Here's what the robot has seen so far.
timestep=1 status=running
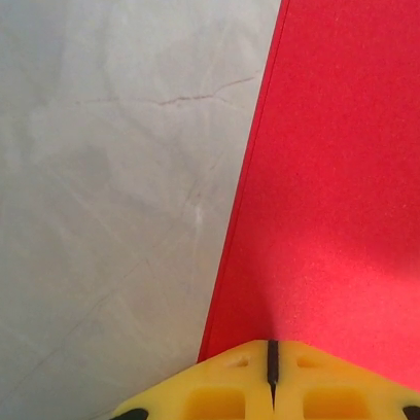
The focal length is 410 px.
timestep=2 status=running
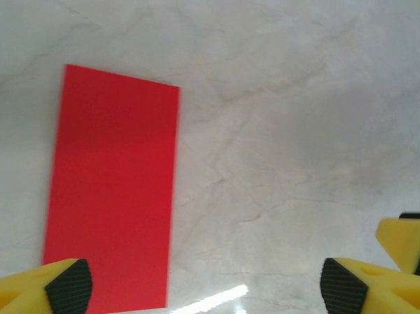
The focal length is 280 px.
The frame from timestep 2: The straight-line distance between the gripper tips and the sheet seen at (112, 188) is 16.2 centimeters.
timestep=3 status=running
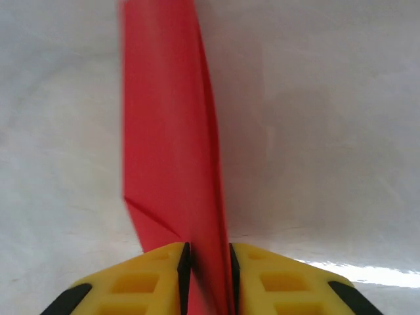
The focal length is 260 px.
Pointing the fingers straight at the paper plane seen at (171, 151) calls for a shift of 1.7 centimeters left and 2.1 centimeters up.
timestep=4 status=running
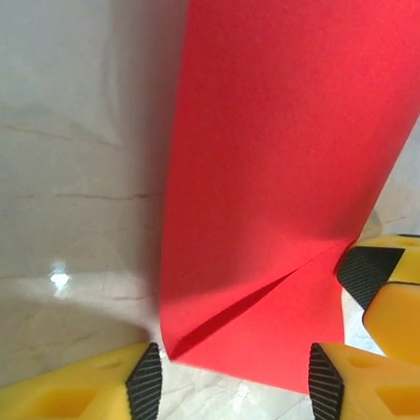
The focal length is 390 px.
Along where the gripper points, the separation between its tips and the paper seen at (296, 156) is 2.3 centimeters.
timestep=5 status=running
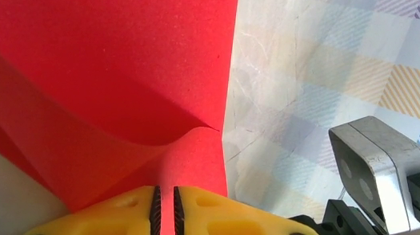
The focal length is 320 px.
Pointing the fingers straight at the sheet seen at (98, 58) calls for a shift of 1.5 centimeters left and 4.8 centimeters up.
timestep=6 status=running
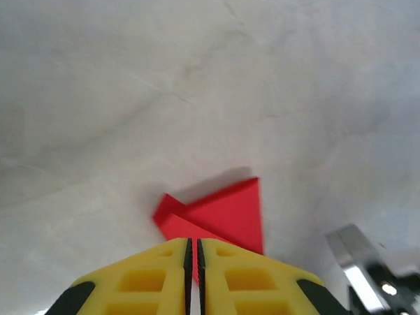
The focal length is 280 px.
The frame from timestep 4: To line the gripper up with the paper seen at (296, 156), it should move 1.5 centimeters right and 4.4 centimeters up.
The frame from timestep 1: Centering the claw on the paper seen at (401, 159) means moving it 2.9 centimeters right and 4.2 centimeters up.
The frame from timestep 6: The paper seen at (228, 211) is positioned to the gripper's right.
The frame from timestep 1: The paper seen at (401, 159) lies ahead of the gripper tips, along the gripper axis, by 2.0 centimeters.
